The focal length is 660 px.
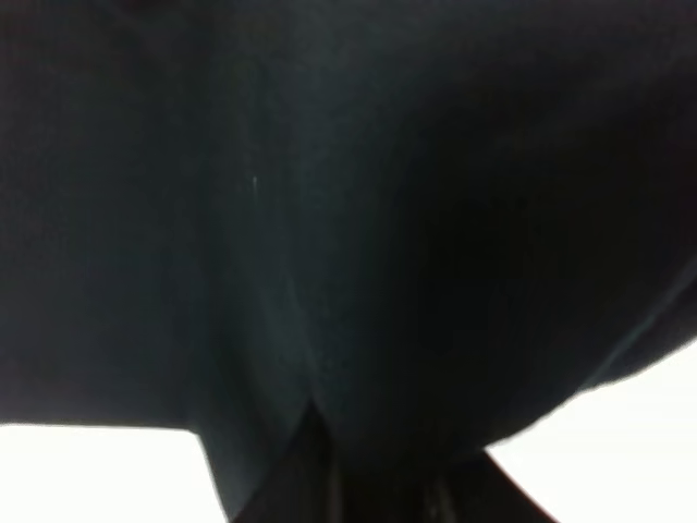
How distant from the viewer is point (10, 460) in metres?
0.234
